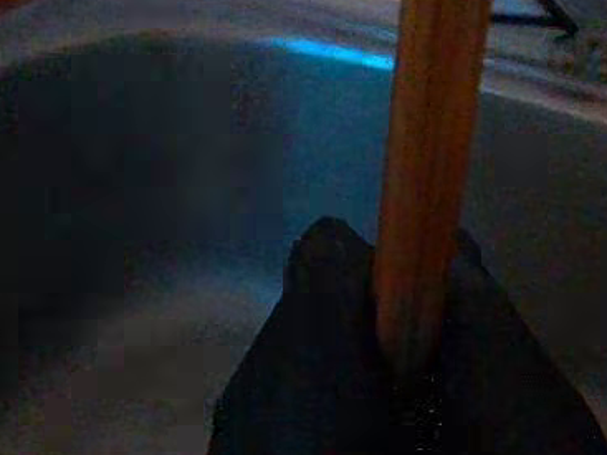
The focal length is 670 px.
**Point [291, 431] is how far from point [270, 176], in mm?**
286 mm

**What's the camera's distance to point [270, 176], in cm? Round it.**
34 cm

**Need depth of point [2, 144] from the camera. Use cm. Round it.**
26 cm

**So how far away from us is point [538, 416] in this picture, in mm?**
61 mm

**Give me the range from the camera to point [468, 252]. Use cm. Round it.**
8 cm

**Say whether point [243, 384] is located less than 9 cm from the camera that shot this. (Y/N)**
Y

